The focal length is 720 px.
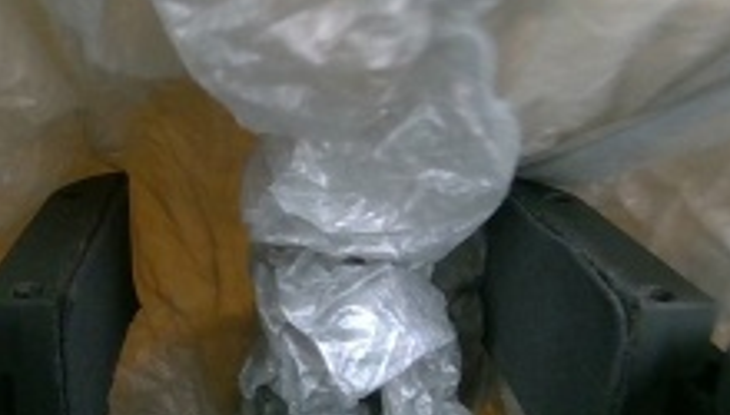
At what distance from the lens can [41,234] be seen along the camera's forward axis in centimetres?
8.4

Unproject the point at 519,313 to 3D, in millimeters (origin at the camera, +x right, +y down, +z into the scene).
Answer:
(20, 14, 100)

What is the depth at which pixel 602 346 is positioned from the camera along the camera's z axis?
3.23 inches

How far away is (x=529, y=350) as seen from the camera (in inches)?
3.84

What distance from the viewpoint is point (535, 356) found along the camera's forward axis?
0.314ft

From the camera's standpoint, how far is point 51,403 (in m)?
0.072

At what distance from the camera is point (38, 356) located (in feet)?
0.233

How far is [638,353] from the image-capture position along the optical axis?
7.9 centimetres

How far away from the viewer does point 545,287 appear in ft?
0.307

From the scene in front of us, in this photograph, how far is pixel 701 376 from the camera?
0.080 meters
